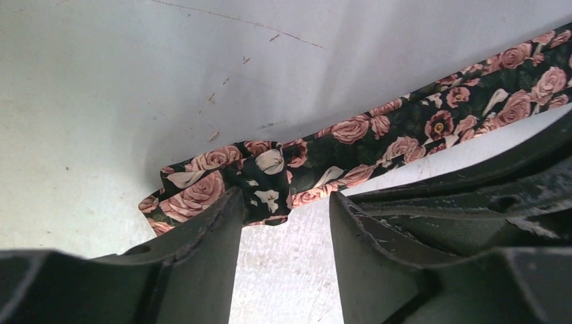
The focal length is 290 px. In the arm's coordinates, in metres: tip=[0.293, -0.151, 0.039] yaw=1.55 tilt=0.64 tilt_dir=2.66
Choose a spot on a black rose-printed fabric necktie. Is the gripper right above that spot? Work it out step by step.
Black rose-printed fabric necktie: pixel (515, 84)
Where the gripper would land: (283, 197)
Gap right in the picture ≈ 0.175 m
Gap up in the picture ≈ 0.053 m
Picture right, in the arm's axes = (cos(yaw), sin(yaw)) = (cos(1.55), sin(1.55)) = (0.021, 1.000)
Picture up, in the arm's axes = (-sin(yaw), cos(yaw)) = (-1.000, 0.021)
Move = gap right · picture right + gap up · picture up = 0.175 · (0.021, 1.000) + 0.053 · (-1.000, 0.021) = (-0.049, 0.176) m
Goal = tip + move = (0.293, -0.151) + (-0.049, 0.176) = (0.244, 0.025) m
Length of the move = √((-0.049)² + 0.176²) = 0.183 m
Lined up (within 0.02 m)? 0.183 ≥ 0.02, so no
